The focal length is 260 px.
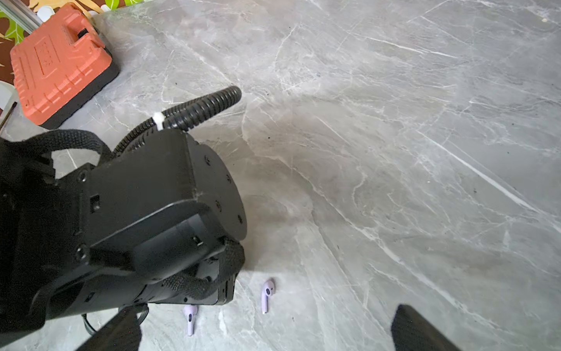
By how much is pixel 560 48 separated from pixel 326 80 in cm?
26.8

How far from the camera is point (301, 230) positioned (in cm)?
31.9

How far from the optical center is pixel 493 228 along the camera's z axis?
0.279m

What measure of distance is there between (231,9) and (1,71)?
2.146ft

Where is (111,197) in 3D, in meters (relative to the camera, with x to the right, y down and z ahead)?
(-0.076, 0.009, 0.111)

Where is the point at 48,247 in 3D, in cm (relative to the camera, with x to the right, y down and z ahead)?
(-10.4, 3.0, 11.0)

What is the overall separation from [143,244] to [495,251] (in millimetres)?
314

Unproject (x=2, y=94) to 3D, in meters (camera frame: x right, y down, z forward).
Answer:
(-0.737, -0.199, 0.634)

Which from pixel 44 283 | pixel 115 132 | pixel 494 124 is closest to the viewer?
pixel 44 283

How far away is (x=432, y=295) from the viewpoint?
0.268 metres

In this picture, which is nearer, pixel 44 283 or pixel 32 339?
pixel 44 283

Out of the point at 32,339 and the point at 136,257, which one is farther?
the point at 32,339

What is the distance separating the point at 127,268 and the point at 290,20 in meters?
0.460

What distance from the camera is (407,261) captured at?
284 mm

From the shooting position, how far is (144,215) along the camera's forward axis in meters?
0.103

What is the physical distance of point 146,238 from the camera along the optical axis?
113mm

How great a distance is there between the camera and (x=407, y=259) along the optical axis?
284 mm

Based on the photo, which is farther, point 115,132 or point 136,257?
point 115,132

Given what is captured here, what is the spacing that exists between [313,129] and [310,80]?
3.22 inches

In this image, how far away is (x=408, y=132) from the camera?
1.100 ft

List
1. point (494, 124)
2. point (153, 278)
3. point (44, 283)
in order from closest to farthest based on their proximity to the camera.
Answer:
point (44, 283) → point (153, 278) → point (494, 124)

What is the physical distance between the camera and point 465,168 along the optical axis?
1.002 feet

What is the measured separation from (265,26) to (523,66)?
37.0 centimetres
